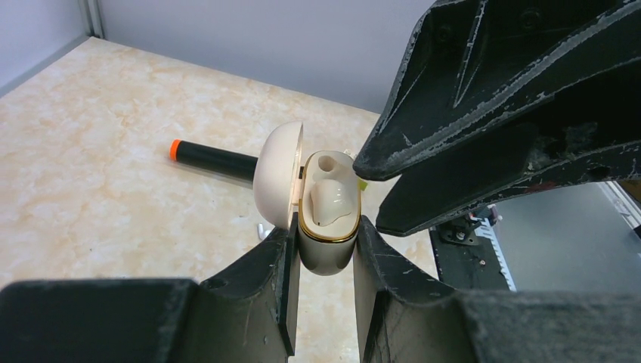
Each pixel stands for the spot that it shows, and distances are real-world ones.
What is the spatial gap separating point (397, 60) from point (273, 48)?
284 millimetres

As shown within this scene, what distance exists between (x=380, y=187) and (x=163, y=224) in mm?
357

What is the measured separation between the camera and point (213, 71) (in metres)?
0.709

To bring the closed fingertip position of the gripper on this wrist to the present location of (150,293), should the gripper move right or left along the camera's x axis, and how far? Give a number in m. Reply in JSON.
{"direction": "left", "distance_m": 0.019}

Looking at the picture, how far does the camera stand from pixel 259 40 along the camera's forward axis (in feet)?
2.378

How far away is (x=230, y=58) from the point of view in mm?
756

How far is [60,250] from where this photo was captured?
369 millimetres

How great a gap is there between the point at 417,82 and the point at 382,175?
46 millimetres

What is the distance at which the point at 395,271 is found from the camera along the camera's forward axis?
0.083 metres

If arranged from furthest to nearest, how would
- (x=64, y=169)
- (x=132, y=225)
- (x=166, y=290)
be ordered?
1. (x=64, y=169)
2. (x=132, y=225)
3. (x=166, y=290)

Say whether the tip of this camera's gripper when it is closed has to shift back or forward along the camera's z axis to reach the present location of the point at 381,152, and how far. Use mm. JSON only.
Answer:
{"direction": "back", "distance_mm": 44}

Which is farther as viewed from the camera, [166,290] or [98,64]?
[98,64]

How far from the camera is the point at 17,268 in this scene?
0.346m

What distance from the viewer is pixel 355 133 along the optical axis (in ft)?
2.270

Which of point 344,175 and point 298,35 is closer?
point 344,175

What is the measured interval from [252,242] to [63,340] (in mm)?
425

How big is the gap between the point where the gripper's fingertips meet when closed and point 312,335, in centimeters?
28.2

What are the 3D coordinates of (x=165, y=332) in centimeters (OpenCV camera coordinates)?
(-1.7, 1.6, 3.5)

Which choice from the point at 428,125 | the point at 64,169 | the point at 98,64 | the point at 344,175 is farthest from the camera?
the point at 98,64

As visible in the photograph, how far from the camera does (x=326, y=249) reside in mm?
113

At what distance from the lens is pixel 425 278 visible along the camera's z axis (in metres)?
0.078

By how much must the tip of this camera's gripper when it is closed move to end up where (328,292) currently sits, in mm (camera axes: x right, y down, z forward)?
(3, 125, 275)

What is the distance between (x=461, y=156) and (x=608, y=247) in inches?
28.92

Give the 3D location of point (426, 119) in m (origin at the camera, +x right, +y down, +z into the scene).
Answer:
(0.033, -0.021, 0.107)

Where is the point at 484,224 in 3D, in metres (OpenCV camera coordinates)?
(0.292, 0.079, 0.597)

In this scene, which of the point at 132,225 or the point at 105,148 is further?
the point at 105,148

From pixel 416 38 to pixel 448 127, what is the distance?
50 millimetres
